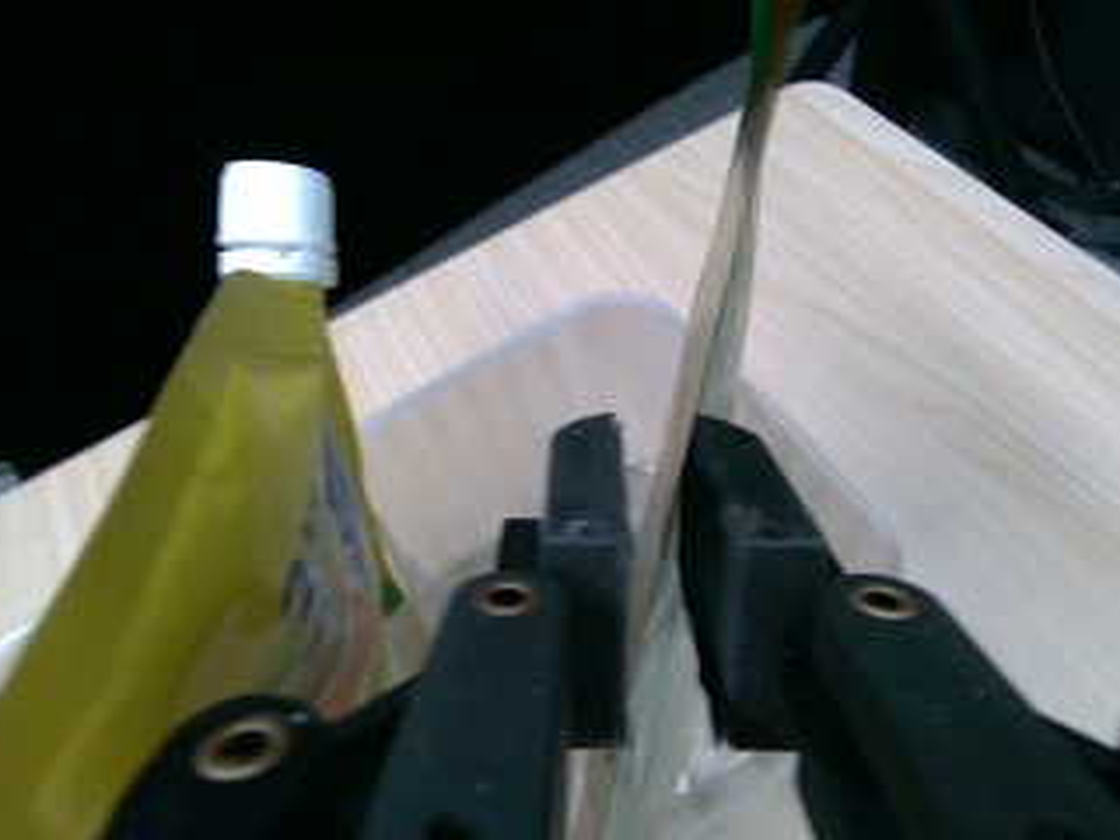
**Question:** Which half of the frame is the better place to drop a tool that must not touch the yellow pouch, right or left?
**Answer:** Right

**Question:** If you index the photo as a matrix with rows counted from the top, does the yellow pouch sit in an earlier row than the white cap near 278,222?
**Answer:** No

**Question:** Which direction, right or left, would a camera pan that heads away from the yellow pouch?
**Answer:** Right

**Question:** To slide the white cap near 278,222 toward the centre of the photo, which side of it should you push on, right or left?
**Answer:** Left

**Question:** Would it be accurate to say the white cap near 278,222 is farther from the camera than the yellow pouch?
**Answer:** Yes

